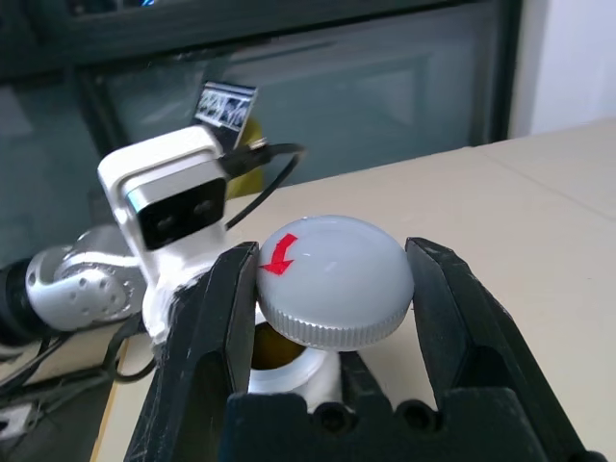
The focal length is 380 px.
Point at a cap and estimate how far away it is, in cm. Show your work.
Pixel: (334, 278)
Edges: (257, 282), (413, 282)
Size in the image = 413 - 257 = 156 px
Real size ≈ 4.9 cm
Distance = focal length × real size / size in the image = 380 × 4.9 / 156 = 11.9 cm
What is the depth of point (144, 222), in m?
0.145
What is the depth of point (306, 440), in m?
0.055
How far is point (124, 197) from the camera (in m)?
0.146
